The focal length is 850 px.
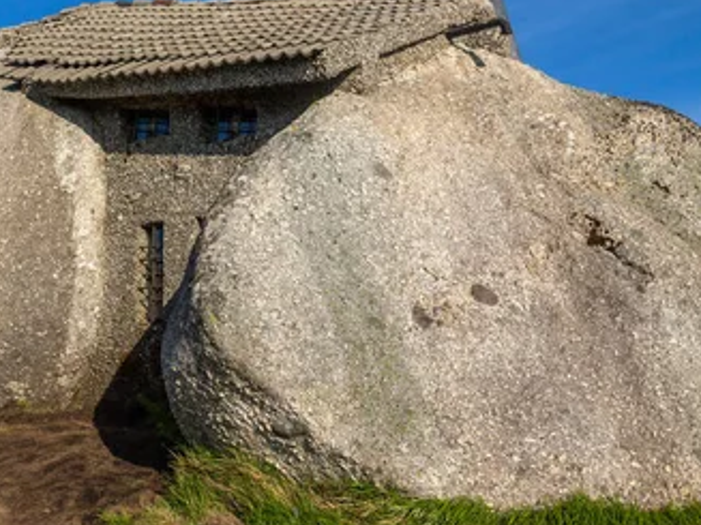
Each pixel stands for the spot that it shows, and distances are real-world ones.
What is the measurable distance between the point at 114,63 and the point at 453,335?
7.20 meters

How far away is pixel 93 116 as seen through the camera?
13581 mm

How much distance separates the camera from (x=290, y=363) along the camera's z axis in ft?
27.8

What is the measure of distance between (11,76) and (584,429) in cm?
1028

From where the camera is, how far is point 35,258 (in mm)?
12617

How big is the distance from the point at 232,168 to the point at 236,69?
1.45 metres

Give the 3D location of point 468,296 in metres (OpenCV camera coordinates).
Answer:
(1.25, 0.36, 9.38)

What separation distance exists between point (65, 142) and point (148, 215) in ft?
6.33

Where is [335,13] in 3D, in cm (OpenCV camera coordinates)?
(-23, -375, 1281)

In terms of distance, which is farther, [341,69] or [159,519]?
[341,69]

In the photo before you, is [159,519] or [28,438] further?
[28,438]

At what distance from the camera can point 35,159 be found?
42.8 ft

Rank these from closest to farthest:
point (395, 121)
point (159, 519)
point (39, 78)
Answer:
point (159, 519), point (395, 121), point (39, 78)

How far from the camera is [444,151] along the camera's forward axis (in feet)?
34.8

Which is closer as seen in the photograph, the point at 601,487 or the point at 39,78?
the point at 601,487

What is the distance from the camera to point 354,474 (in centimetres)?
830

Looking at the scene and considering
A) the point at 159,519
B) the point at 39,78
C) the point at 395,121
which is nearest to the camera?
the point at 159,519

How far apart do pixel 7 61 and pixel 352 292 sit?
851 centimetres

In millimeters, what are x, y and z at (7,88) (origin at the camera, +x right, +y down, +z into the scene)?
(-5668, -2877, 13571)

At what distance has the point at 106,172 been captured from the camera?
13355 mm

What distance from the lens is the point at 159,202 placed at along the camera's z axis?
42.0ft

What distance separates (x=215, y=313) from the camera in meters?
8.55

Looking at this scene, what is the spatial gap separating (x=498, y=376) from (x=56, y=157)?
7972 mm
